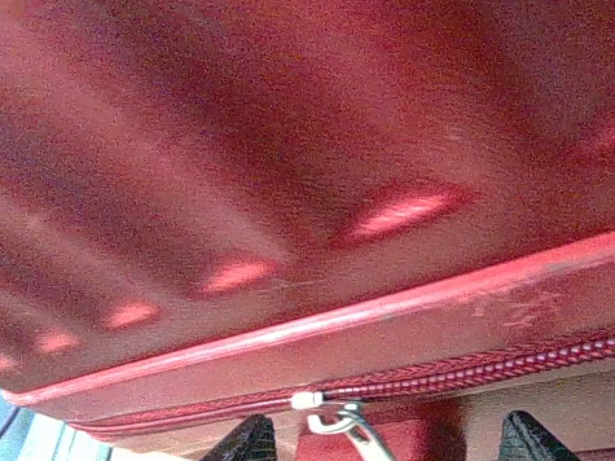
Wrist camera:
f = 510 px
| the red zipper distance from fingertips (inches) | 1 |
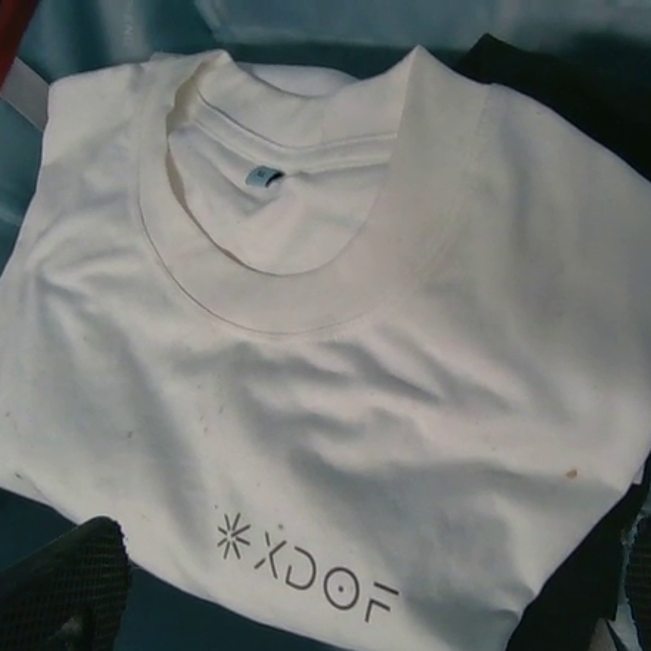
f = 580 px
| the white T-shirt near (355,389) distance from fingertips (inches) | 5 |
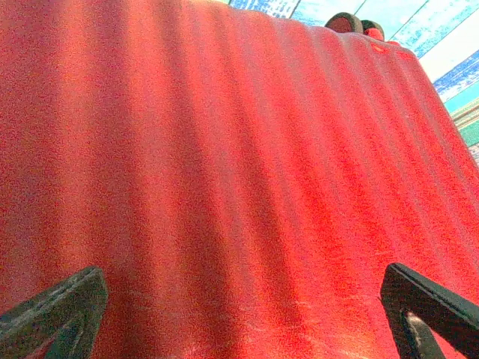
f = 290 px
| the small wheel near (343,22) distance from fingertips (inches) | 12 |
